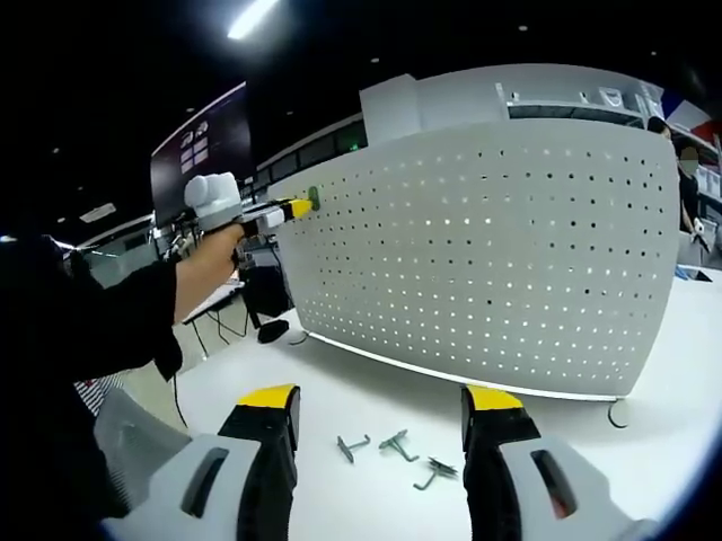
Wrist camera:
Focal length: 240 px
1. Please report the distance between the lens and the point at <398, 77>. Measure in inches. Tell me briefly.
The range from the camera to the point at <398, 77> is 86 in.
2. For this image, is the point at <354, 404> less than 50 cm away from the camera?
Yes.
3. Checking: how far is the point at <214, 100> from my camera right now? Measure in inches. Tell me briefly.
In this image, the depth of the point at <214, 100> is roughly 19 in.
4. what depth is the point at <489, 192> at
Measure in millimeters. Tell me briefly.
Along the camera's viewing axis, the point at <489, 192> is 235 mm out.
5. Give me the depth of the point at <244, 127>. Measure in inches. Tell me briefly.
From the viewpoint of this photo, the point at <244, 127> is 20 in away.
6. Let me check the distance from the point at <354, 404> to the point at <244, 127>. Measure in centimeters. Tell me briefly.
The real-world distance between the point at <354, 404> and the point at <244, 127> is approximately 75 cm.
